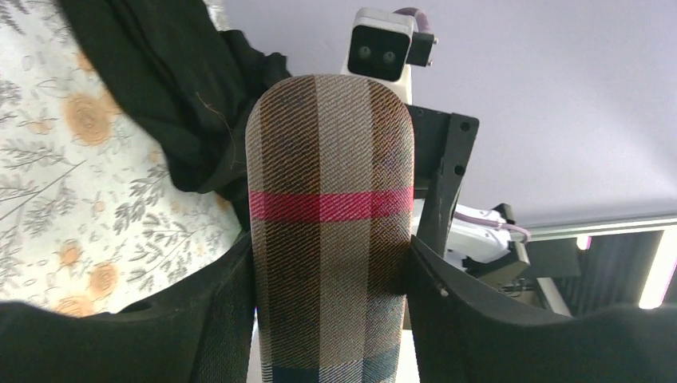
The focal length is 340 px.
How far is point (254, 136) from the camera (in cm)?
11.2
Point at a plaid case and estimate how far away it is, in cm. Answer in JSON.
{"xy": [330, 131], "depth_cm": 11.1}
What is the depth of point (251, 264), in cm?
11.9
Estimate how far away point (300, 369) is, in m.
0.125
